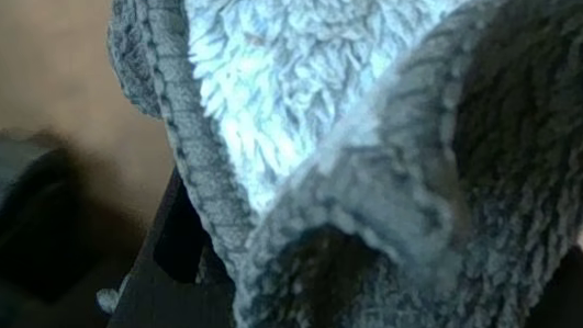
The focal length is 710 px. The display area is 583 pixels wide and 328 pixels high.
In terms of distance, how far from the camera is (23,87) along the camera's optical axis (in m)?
0.624

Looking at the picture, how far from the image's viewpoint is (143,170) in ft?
2.049

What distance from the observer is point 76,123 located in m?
0.625

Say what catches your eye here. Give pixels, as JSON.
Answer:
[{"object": "cloth", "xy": [390, 97]}]

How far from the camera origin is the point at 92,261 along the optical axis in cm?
65.8

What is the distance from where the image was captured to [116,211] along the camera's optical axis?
2.176ft

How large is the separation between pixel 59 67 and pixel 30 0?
61 millimetres

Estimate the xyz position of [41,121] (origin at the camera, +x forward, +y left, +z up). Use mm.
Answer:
(637, 228, 39)

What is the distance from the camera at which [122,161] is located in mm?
630

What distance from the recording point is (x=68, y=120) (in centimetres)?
62.7

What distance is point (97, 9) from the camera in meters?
0.554

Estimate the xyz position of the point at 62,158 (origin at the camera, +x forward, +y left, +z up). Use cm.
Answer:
(61.5, 20.0, 0.5)
